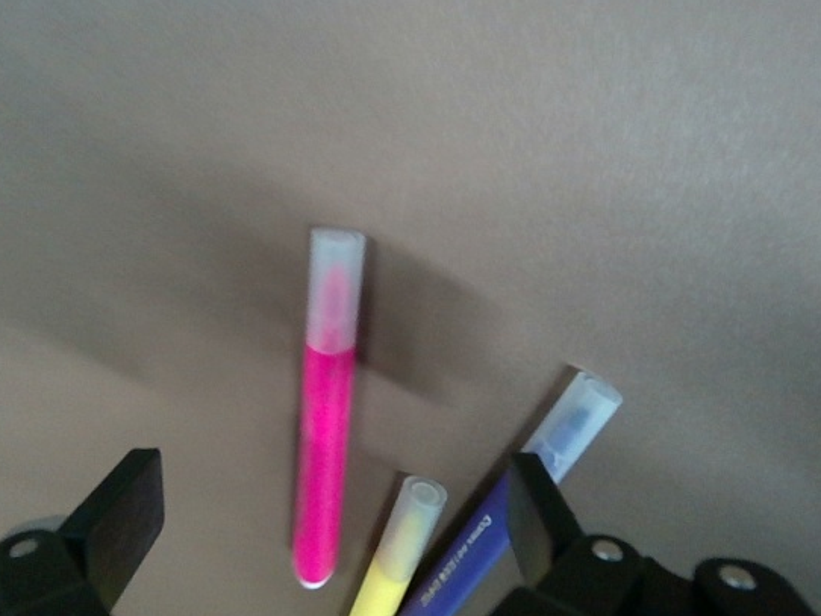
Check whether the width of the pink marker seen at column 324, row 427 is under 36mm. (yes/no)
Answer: yes
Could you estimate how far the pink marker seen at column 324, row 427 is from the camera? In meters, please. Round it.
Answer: 0.19
